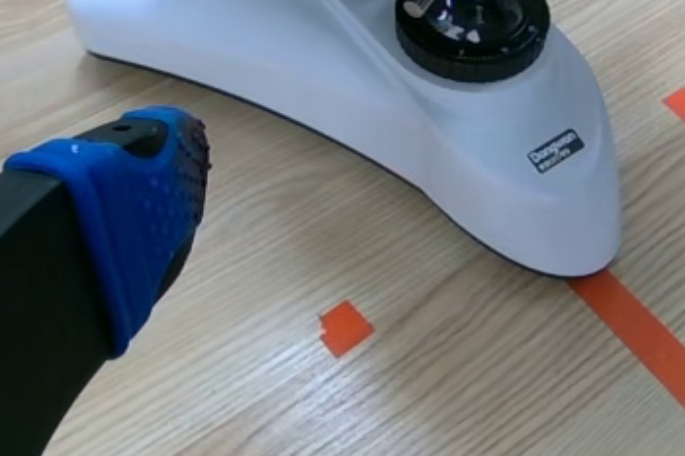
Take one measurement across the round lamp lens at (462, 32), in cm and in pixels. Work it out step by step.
Actual span ≈ 6.2 cm
Edges: (401, 39), (548, 24)
Apparent span = sqrt((548 - 401)^2 + (39 - 24)^2) = 148 px
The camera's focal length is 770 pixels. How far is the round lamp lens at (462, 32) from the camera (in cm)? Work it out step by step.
Distance from the camera = focal length * actual span / apparent span = 770 * 6.2 / 148 = 32.3 cm
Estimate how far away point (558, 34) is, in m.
0.34
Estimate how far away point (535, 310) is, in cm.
33.1
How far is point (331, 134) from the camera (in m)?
0.36
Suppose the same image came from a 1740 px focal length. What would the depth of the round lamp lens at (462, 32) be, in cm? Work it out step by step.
Distance from the camera = focal length * actual span / apparent span = 1740 * 6.2 / 148 = 72.9 cm
